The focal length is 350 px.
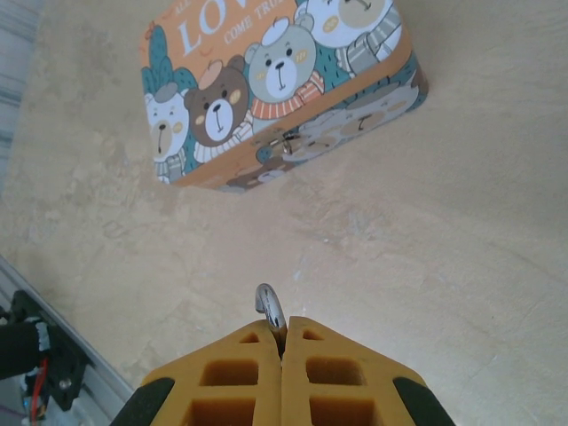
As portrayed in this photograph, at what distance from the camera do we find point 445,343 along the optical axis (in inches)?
7.78

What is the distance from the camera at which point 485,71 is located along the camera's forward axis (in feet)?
0.65

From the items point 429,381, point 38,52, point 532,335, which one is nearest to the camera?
point 532,335

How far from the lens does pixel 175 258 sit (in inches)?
12.98

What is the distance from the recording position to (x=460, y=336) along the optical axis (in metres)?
0.19

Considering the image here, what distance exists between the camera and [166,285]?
333 millimetres

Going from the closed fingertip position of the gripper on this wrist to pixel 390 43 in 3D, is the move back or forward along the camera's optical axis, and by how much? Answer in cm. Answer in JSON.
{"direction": "forward", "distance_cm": 6.0}

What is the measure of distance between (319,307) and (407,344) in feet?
0.20

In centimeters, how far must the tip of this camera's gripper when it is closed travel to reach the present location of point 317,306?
15.6

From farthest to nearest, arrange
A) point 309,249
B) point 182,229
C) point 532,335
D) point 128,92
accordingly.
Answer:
point 128,92 → point 182,229 → point 309,249 → point 532,335

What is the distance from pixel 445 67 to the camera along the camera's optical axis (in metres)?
0.21

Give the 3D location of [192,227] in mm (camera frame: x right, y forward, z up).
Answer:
(-86, 320, -15)

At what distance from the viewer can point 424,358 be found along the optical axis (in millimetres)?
203

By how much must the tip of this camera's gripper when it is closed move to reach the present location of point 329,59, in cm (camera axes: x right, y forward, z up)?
(2.1, 7.7, 11.1)

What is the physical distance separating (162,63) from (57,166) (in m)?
0.33

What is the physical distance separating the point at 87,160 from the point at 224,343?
0.44m

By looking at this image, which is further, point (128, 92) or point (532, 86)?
point (128, 92)

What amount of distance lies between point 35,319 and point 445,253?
0.50 meters

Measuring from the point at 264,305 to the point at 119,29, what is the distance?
45.2 centimetres

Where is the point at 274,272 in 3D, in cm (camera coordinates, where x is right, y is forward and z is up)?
(-0.8, 26.6, -4.7)

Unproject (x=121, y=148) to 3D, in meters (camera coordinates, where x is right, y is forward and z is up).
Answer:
(-0.188, 0.394, 0.072)

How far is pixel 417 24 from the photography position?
220 millimetres

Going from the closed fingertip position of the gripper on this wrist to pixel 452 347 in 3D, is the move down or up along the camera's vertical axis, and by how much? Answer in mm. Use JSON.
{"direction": "down", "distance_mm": 42}

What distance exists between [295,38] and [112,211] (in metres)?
0.31

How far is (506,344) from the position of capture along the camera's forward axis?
0.18 m

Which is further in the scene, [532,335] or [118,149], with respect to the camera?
[118,149]

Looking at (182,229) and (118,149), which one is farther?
(118,149)
